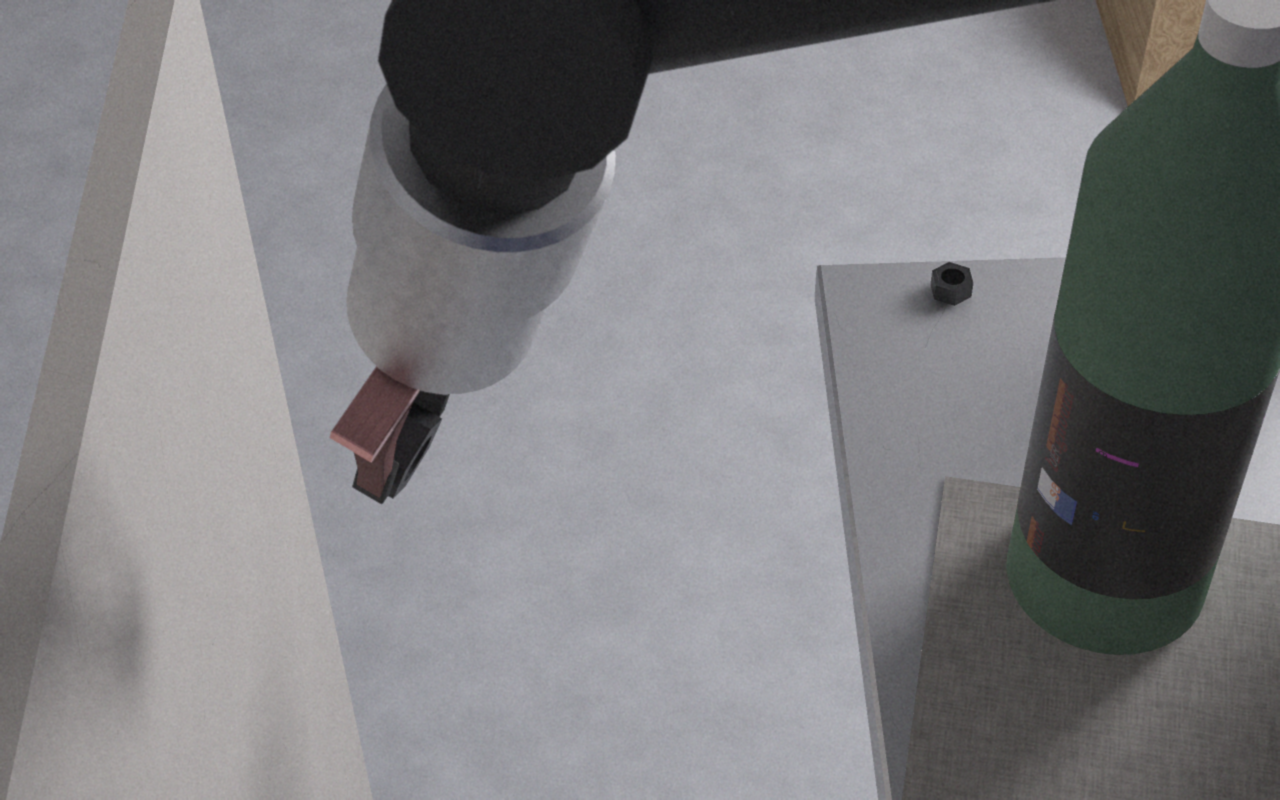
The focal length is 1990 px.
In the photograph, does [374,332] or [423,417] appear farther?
[423,417]

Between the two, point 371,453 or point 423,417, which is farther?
point 423,417

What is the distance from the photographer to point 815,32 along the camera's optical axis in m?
0.493

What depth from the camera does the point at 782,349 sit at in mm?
2231

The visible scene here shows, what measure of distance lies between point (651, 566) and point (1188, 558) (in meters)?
1.235

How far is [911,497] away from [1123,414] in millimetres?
183

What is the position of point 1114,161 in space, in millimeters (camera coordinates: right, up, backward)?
(168, 84, -705)

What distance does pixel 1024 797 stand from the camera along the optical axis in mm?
814

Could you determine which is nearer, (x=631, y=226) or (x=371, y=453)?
(x=371, y=453)

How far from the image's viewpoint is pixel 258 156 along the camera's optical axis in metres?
2.468

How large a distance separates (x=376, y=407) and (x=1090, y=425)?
28.6 cm

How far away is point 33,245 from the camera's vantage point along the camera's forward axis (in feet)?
7.759

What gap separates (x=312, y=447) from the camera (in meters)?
2.143

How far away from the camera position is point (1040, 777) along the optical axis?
0.820m

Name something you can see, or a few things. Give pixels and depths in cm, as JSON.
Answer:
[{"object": "bottle", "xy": [1158, 348], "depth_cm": 72.4}]

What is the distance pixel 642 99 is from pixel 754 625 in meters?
0.829

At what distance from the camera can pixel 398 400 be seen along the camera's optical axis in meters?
0.654

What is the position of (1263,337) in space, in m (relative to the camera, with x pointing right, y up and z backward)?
(0.226, 0.023, -0.723)
